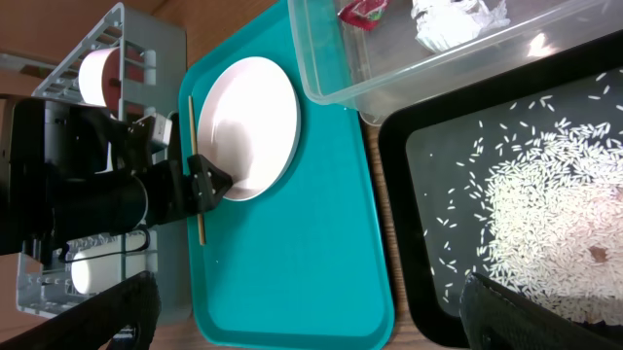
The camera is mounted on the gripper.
Q: Along the viewing direction, how far away is the black tray at pixel <596, 57>? In cm, please. Just the number.
A: 20.3
Q: In image space from the wrist cam, does the gripper go up or down toward the black tray at pixel <596, 57>?
A: up
Q: left or right of the gripper, the black tray at pixel <596, 57>?
A: right
